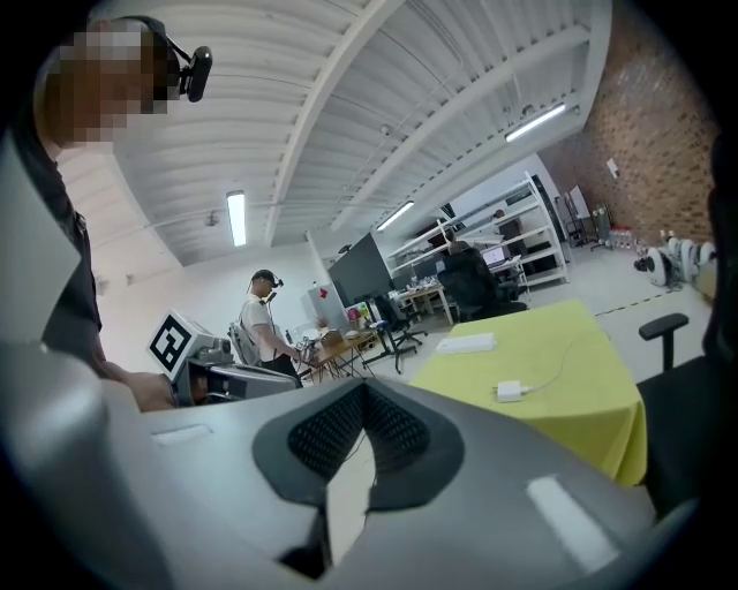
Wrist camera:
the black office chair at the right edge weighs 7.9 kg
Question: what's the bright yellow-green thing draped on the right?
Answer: a tablecloth

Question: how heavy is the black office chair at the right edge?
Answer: it weighs 7.9 kg.

Question: Can you tell how far the charger at (x=510, y=392) is from the camera? Round it. Say it as you would aloud.
Answer: twenty-nine centimetres

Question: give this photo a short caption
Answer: people working in a robotics workshop

Question: Point (x=241, y=356) or point (x=437, y=328): which one is farther away from the camera?
Answer: point (x=437, y=328)

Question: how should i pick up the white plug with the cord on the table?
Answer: grip it by its solid body rather than the cord, and lift gently so the cable doesn't snag.

Question: When you look at this picture and think about how far things are from the camera, which would you say is nearer, point (x=349, y=258) or point (x=328, y=204)?
Answer: point (x=349, y=258)

